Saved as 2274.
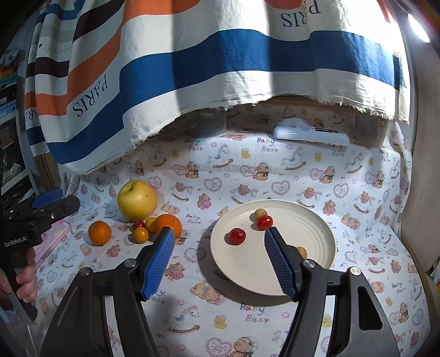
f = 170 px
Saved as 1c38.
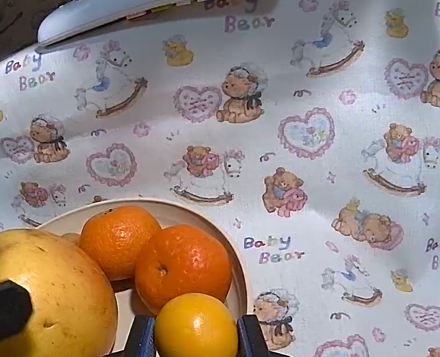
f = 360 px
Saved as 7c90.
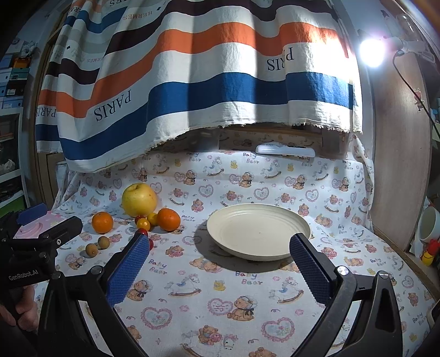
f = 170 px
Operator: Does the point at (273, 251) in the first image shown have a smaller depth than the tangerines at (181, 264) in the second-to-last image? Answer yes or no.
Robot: Yes.
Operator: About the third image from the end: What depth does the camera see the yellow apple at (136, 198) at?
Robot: 11.5 inches.
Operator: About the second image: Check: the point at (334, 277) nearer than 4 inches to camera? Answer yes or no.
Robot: No.
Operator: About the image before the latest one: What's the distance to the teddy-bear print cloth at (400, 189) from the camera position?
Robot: 8.2 inches.
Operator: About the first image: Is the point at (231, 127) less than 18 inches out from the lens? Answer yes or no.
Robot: Yes.
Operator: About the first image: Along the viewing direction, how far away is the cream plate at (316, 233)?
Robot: 9.5 inches.
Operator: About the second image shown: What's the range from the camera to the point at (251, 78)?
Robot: 8.1 inches.
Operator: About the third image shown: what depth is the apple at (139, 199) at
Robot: 13.2 inches.
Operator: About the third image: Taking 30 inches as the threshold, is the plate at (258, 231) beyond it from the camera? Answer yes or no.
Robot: No.
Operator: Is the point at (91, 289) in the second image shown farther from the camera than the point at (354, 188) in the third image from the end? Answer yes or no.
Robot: No.
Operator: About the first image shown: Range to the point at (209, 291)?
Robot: 7.3 inches.
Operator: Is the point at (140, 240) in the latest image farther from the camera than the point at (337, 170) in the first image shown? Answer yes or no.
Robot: No.
